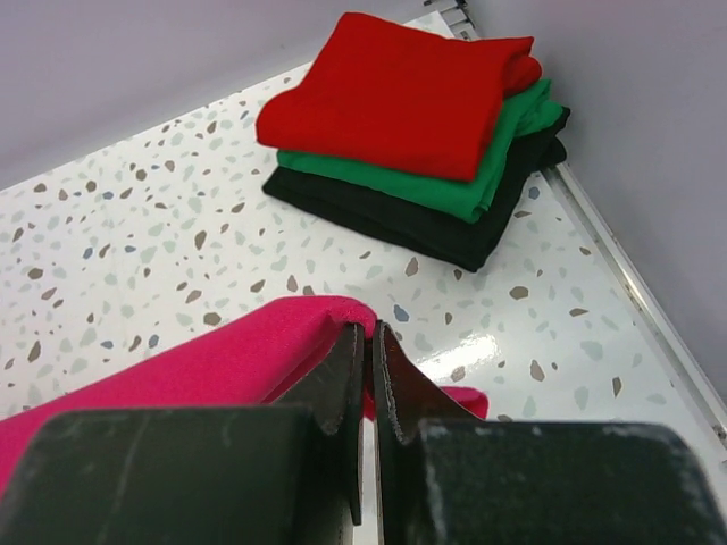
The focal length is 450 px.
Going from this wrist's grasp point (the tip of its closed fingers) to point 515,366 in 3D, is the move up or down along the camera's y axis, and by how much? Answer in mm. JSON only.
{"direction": "down", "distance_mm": 66}

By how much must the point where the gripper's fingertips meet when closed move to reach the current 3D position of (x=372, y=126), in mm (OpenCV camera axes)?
(1, -155, 251)

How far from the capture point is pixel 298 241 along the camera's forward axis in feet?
1.68

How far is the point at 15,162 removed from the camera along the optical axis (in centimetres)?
60.8

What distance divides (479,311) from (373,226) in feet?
0.47

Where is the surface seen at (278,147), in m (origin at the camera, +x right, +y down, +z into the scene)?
(-0.093, -0.131, 0.440)

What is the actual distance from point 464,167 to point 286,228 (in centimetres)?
23.1

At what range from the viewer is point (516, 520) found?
0.097ft

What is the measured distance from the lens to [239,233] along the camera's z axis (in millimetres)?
527

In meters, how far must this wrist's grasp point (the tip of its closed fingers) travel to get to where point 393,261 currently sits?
0.34

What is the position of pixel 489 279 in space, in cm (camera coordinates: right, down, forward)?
(12.1, 0.0, 46.6)

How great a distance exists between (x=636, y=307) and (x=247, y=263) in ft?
1.36

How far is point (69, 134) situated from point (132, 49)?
0.529ft

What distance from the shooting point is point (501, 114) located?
1.379ft

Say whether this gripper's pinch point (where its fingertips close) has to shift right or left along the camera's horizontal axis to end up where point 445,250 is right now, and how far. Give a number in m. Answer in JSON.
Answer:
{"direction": "right", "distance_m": 0.070}

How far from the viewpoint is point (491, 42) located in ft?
1.48

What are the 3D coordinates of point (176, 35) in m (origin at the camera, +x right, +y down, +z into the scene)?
(-0.240, -0.298, 0.541)

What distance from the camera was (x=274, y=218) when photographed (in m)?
0.53

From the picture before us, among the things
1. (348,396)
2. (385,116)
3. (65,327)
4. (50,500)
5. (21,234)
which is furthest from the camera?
(21,234)

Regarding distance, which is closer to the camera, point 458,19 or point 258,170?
point 258,170

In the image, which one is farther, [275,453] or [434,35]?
[434,35]

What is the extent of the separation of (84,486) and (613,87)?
0.49 meters

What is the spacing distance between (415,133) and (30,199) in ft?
1.75

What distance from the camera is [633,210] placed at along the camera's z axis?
44.2 cm

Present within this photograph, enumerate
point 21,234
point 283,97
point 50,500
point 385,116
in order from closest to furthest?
point 50,500
point 385,116
point 283,97
point 21,234

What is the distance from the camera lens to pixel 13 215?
585 millimetres

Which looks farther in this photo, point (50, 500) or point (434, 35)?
point (434, 35)
